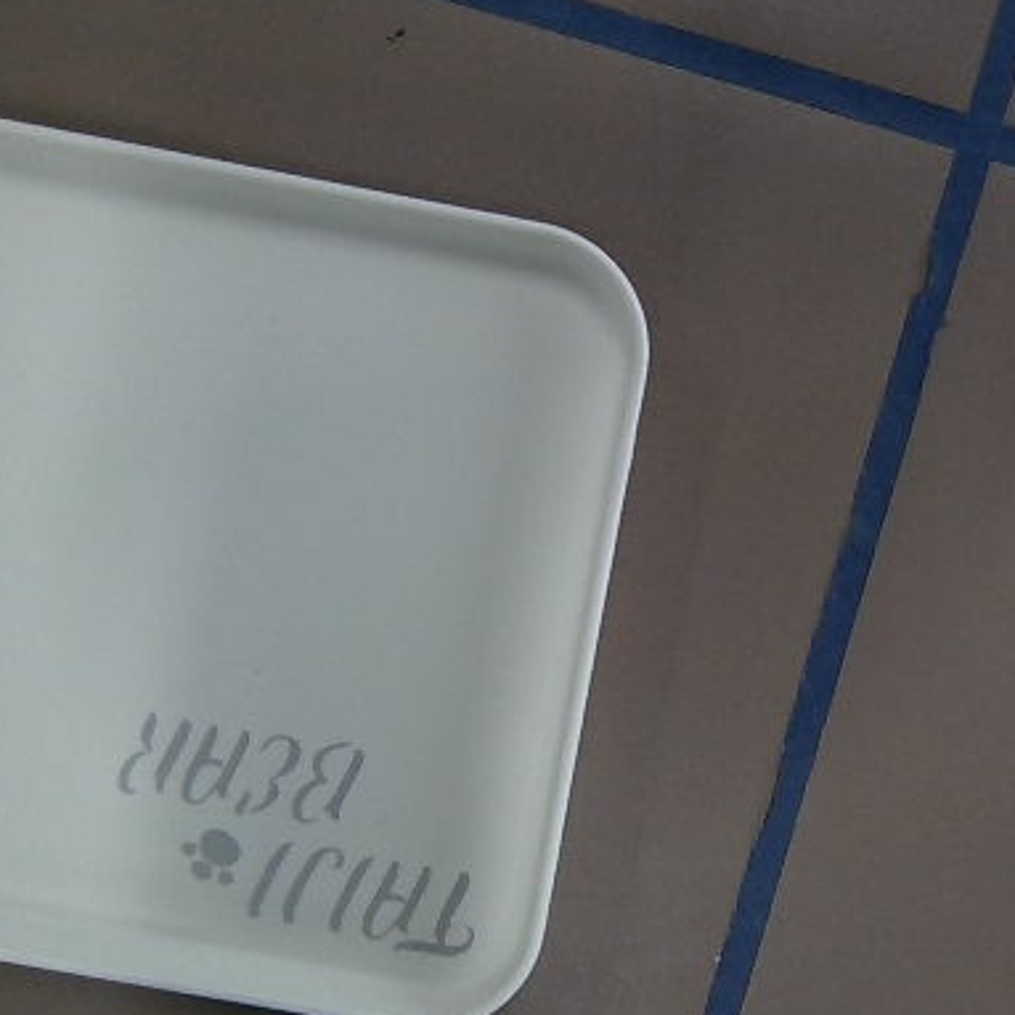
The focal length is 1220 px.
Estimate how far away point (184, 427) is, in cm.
33.5
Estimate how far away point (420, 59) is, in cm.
33.0
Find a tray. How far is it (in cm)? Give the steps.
Position in the image: (234, 465)
Endpoints: (104, 976), (252, 171)
Apparent size = sqrt((252 - 104)**2 + (976 - 171)**2) = 818 px
Actual size ~ 22.6 cm
Distance from the camera = focal length * actual size / apparent size = 1220 * 22.6 / 818 = 33.7 cm
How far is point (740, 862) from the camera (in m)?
0.350
